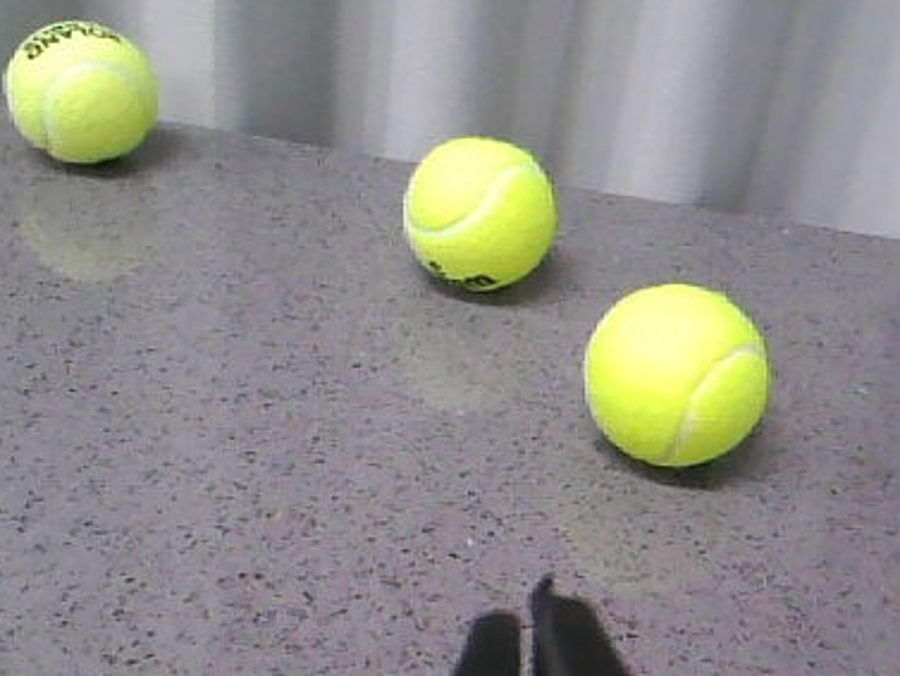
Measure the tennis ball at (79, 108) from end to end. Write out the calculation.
Actual span ~ 6.5 cm
Edges: (79, 22), (79, 163)
Span in the image = 163 - 22 = 141 px
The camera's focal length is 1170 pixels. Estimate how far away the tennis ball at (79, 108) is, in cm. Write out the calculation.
Distance = focal length * actual span / span in the image = 1170 * 6.5 / 141 = 53.9 cm
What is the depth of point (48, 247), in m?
0.511
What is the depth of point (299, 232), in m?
0.555
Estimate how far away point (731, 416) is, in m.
0.409
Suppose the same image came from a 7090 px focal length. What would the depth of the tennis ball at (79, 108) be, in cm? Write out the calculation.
Distance = focal length * actual span / span in the image = 7090 * 6.5 / 141 = 326.8 cm
